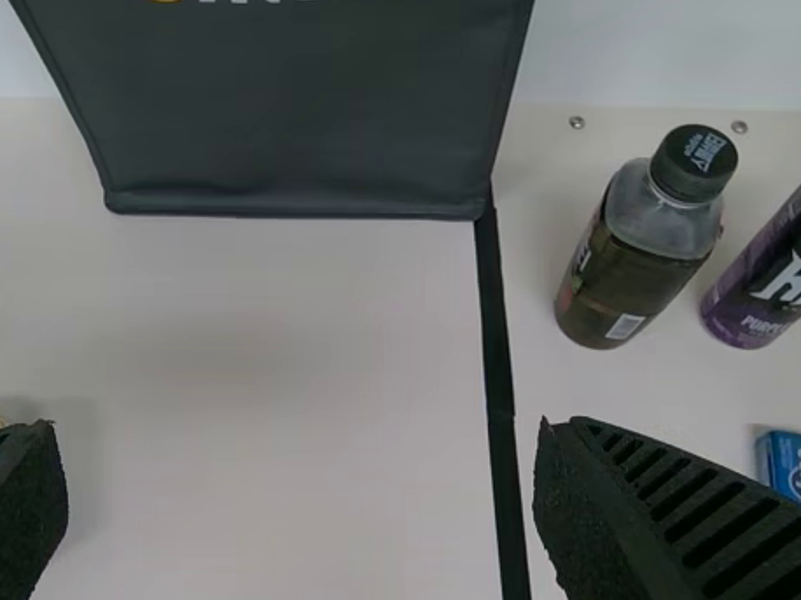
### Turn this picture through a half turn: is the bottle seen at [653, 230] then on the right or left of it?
Left

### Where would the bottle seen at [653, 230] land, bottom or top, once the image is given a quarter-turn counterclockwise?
Top

